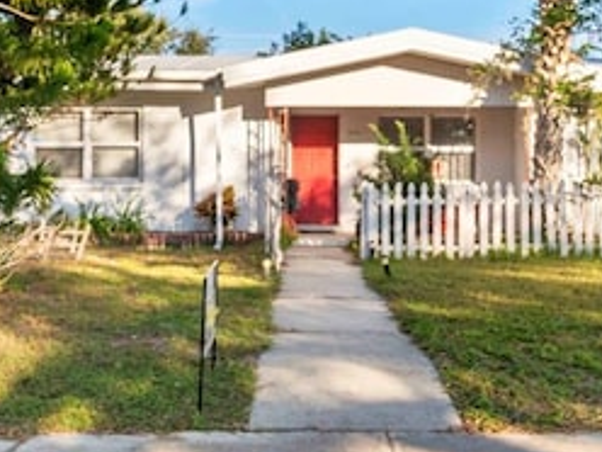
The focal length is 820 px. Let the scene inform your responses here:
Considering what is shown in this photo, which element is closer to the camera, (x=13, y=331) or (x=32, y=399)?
(x=32, y=399)

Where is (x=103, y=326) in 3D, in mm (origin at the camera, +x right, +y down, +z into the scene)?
(-1740, 875, 7183)

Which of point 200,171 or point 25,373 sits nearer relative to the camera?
point 25,373

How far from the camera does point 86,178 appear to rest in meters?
14.4

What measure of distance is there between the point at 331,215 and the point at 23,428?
11157 millimetres

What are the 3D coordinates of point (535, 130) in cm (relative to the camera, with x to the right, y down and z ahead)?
(383, -159, 1337)

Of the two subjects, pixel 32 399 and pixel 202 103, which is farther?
pixel 202 103

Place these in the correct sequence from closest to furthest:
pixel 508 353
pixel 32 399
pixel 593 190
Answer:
pixel 32 399, pixel 508 353, pixel 593 190

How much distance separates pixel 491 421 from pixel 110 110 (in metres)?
10.9

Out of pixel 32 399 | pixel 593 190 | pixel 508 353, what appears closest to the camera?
pixel 32 399

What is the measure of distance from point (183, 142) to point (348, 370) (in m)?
9.12

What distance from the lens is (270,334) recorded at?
6976mm

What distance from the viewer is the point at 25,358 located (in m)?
6.04

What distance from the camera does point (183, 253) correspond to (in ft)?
42.1

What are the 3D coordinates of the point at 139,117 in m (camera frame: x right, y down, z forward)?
(-2.87, -1.93, 14.39)

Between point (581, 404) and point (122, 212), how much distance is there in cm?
1041

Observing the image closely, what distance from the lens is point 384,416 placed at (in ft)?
16.0

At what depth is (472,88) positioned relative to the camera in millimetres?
13067

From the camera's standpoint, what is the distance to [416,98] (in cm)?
1330

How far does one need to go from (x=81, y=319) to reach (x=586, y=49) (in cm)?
487

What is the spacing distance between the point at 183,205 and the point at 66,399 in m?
9.37

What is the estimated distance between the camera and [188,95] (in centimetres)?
1431

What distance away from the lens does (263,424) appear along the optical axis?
4742 millimetres
